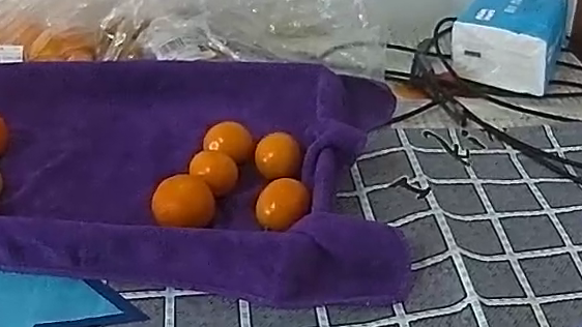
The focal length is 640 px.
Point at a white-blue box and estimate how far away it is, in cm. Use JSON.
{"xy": [505, 37], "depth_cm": 52.8}
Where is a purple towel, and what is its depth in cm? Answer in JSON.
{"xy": [97, 136], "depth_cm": 47.5}
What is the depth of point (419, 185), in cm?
42.8
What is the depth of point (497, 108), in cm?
53.7
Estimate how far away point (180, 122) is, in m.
0.49
